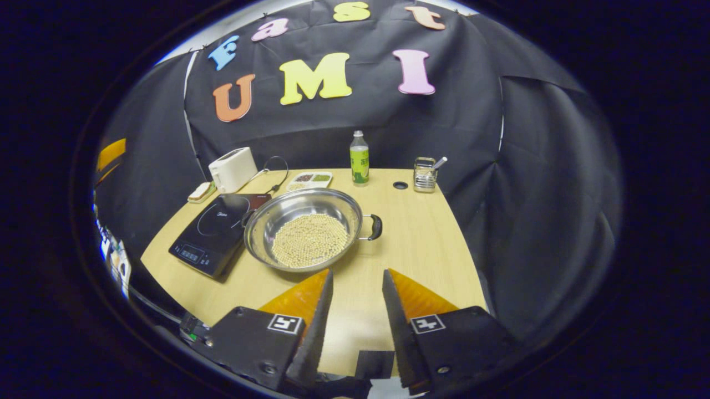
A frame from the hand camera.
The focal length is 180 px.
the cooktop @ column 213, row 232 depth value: 35.8 centimeters.
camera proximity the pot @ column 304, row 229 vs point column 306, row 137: The pot @ column 304, row 229.
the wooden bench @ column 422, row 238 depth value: 39.7 centimeters.
